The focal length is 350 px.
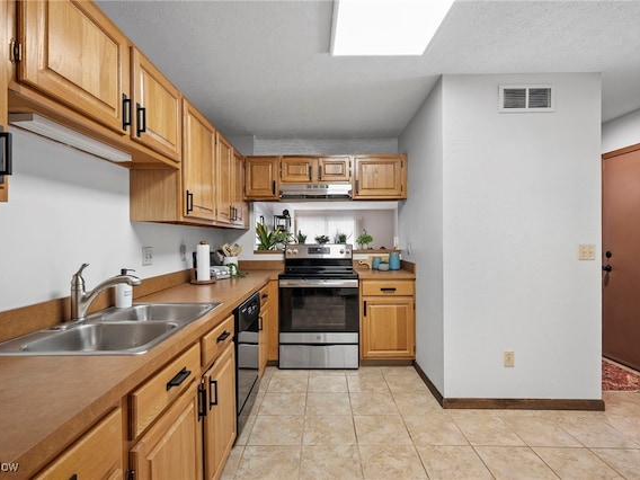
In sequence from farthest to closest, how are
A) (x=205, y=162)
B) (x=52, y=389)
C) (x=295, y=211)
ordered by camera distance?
1. (x=295, y=211)
2. (x=205, y=162)
3. (x=52, y=389)

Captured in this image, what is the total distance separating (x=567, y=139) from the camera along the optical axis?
8.47 ft

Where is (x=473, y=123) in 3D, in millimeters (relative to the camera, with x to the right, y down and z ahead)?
(1138, -865, 2607)

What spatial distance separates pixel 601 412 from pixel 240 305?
2654 mm

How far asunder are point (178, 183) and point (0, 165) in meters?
1.23

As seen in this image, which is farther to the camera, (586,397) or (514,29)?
(586,397)

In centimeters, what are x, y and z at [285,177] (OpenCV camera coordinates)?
(-37, -68, 379)

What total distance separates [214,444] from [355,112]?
283 cm

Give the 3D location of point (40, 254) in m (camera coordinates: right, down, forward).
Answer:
(-1.16, 0.06, 1.44)

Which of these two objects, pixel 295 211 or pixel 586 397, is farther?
pixel 295 211

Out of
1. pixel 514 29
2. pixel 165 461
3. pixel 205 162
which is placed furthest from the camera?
pixel 205 162

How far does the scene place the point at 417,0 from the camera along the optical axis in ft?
5.64

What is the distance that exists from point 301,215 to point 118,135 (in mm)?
2880

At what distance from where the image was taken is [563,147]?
8.47ft

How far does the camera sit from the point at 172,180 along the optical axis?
208 centimetres

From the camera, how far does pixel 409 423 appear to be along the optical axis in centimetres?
238

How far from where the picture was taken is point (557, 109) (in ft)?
8.49

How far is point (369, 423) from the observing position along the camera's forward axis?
2.37 m

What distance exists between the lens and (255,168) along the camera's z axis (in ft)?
12.5

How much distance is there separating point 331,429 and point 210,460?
3.13 feet

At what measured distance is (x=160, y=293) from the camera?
7.73 feet

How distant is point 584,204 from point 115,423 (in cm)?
307
